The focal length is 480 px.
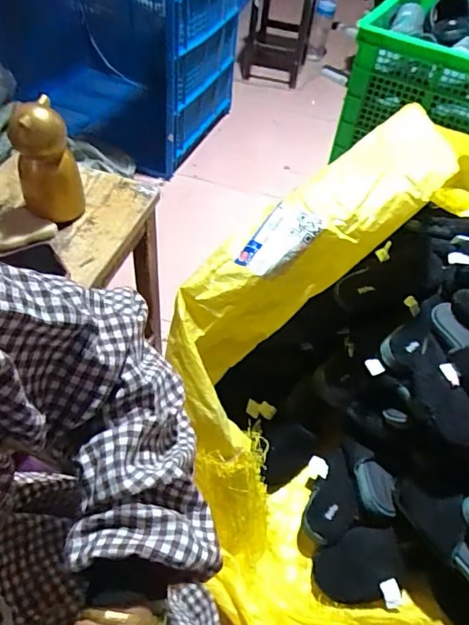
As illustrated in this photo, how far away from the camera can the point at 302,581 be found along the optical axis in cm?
79.7

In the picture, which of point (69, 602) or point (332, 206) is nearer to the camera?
point (69, 602)

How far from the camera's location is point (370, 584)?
2.626ft

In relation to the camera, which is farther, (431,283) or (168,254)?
(168,254)

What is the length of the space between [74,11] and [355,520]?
6.503ft

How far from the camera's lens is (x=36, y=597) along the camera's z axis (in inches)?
16.48

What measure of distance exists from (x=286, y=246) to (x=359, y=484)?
465mm

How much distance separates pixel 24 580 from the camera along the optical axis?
1.398 feet

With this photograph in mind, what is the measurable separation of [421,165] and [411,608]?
0.729 m

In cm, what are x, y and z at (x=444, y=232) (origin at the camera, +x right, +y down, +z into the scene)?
(44.3, -17.0, 100.6)

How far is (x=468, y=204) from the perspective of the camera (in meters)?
1.066

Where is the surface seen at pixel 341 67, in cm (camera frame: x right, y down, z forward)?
(55.6, -127.6, 247.0)

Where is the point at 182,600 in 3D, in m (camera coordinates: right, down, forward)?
(-0.055, 0.306, 0.513)

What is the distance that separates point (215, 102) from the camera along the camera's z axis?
1.800 m

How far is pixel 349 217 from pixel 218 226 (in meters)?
0.912

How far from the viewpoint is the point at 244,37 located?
7.833 ft

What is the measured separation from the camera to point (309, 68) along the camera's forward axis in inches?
90.71

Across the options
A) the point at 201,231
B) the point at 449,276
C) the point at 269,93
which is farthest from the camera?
the point at 269,93

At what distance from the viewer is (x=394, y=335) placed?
34.59 inches

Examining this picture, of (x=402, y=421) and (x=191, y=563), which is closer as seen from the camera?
(x=191, y=563)

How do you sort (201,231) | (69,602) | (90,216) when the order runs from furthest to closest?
(201,231) → (90,216) → (69,602)

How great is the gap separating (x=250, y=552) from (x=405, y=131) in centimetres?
75.4

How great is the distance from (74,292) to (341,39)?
2.400 meters
